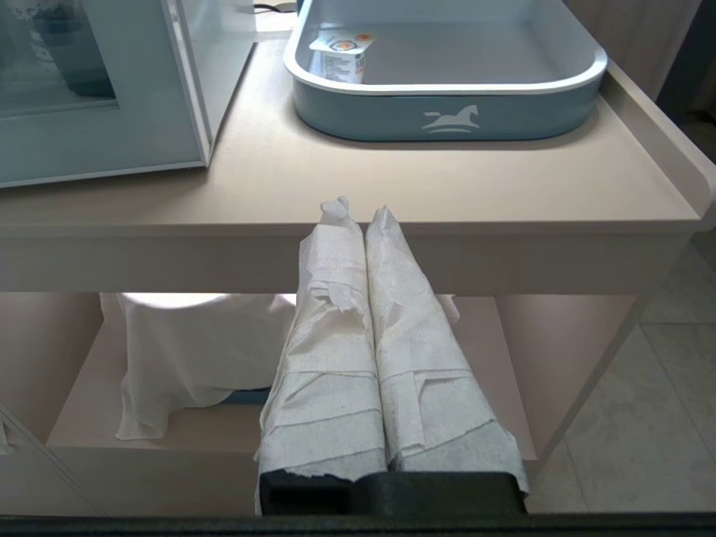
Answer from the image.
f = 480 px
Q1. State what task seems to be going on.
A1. Unclear; perhaps reaching for the small carton in the tray.

Q2. What's the distance from my viewpoint to the spot at (588, 64) in centimetres? Number only.
A2. 54.0

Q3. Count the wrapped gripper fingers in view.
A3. Two

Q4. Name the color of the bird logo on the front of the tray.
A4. It's a horse logo, not a bird; it's white.

Q5. The spot at (153, 482) vs the spot at (578, 260), which is nearer the lens?
A5. spot at (578, 260)

Q6. What is the distance between the camera and the table at (438, 201) in centimetres? Number only.
A6. 45.0

